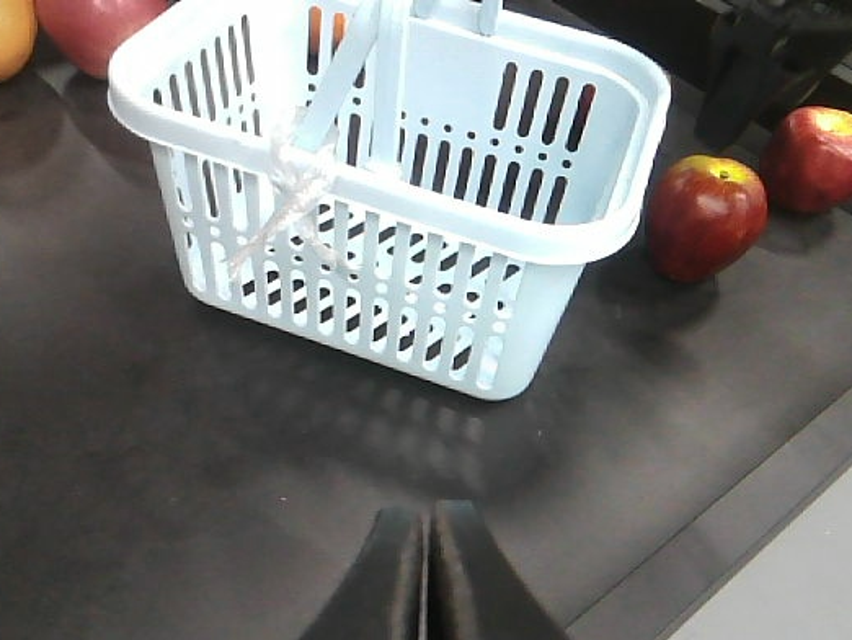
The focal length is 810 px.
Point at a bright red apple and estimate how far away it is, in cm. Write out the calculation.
Position in the image: (709, 204)
Opposite edges: (706, 155), (706, 276)
Size in the image = 276 - 155 = 121 px
Actual size ~ 7.9 cm
Distance = focal length * actual size / size in the image = 810 * 7.9 / 121 = 52.9 cm
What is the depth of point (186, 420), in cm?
43.8
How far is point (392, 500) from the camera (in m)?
0.420
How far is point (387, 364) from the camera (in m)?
0.468
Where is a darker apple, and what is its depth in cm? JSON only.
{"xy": [88, 28], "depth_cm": 59.2}
